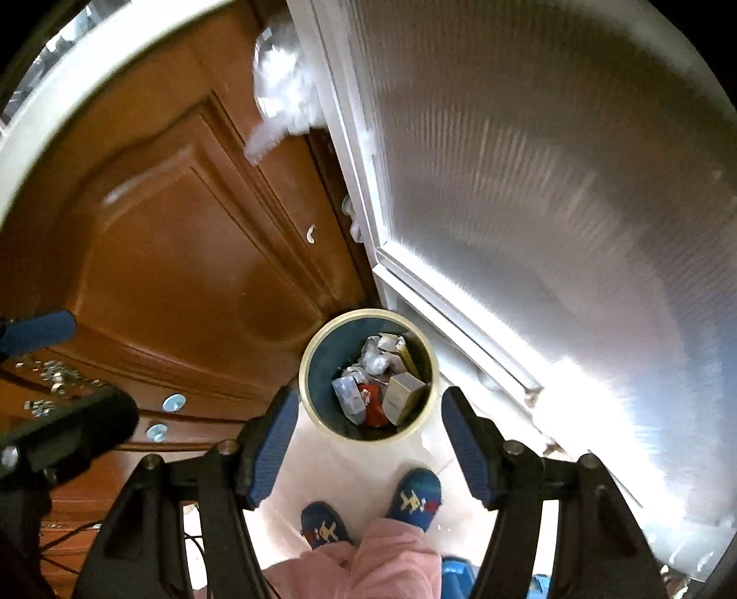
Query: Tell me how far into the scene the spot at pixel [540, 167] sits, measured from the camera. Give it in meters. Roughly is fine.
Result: 0.10
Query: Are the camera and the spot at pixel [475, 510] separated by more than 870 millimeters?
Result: No.
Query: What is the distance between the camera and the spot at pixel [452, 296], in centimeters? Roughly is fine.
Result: 26
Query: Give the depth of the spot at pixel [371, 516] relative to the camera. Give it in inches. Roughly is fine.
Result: 23
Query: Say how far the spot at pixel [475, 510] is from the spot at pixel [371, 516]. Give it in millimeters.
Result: 263
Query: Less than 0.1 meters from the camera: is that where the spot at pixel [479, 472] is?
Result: Yes.
